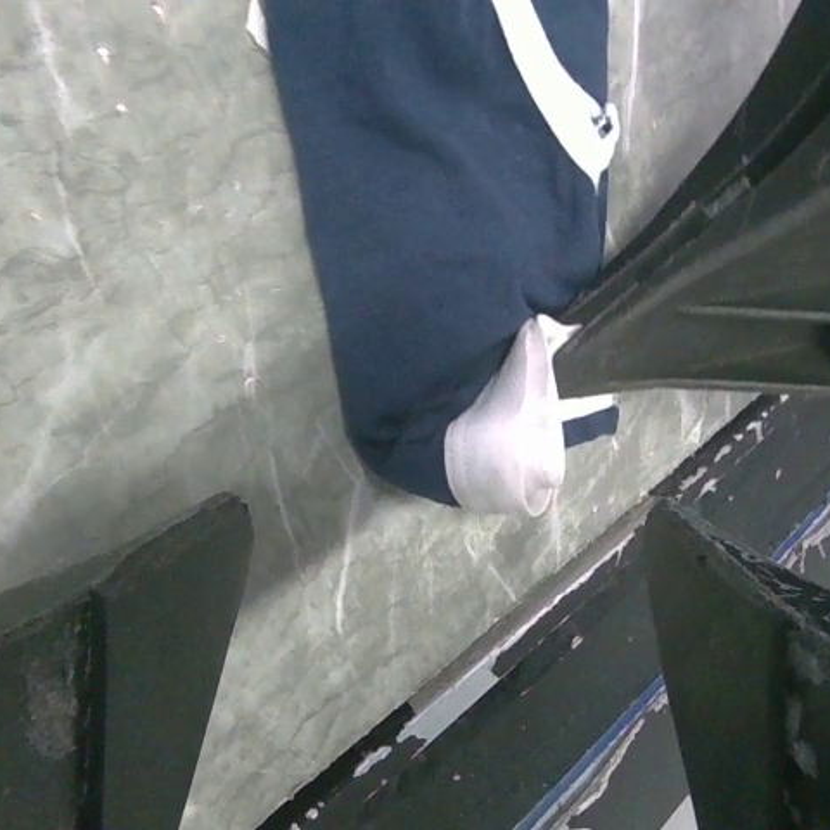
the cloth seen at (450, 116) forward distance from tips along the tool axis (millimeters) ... 76
